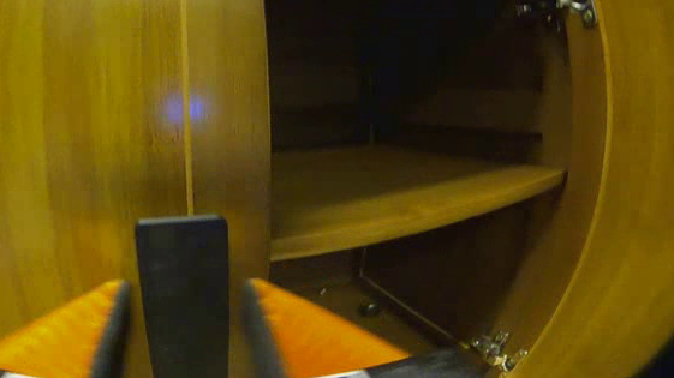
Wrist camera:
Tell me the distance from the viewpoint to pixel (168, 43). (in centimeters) ~11.3 centimeters.
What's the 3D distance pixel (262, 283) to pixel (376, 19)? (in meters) ~0.424 meters.
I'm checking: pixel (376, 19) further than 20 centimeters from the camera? Yep.
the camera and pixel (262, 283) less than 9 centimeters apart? Nope.
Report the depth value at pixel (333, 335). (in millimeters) ~109 millimeters.
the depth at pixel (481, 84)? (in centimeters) ~34.0 centimeters.
